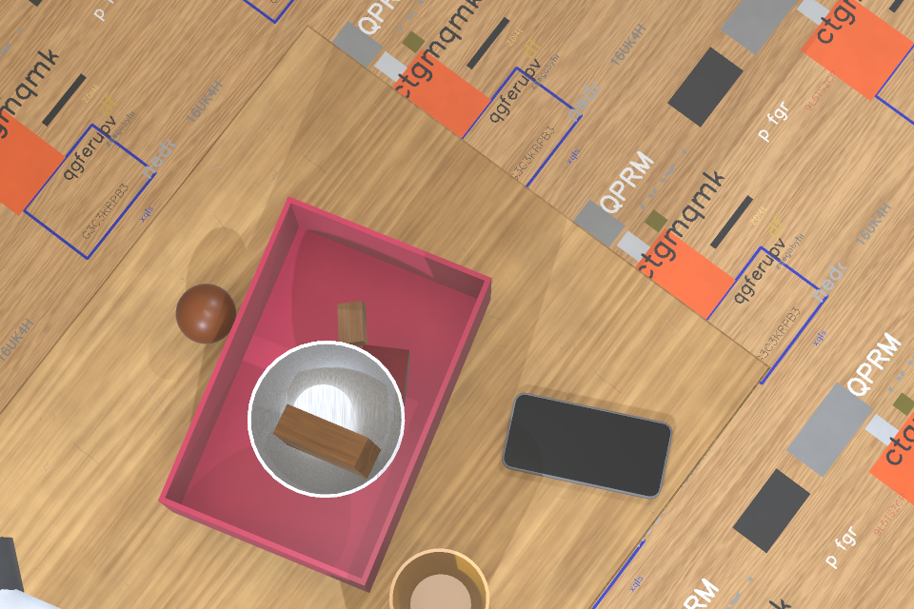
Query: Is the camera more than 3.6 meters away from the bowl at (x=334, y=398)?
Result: no
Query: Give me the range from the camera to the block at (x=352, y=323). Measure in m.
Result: Approximately 2.47 meters.
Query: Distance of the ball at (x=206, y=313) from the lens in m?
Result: 2.48 meters, roughly.
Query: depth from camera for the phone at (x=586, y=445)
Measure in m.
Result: 2.50 meters from the camera.
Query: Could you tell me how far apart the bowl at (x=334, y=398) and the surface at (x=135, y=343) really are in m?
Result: ~0.21 meters
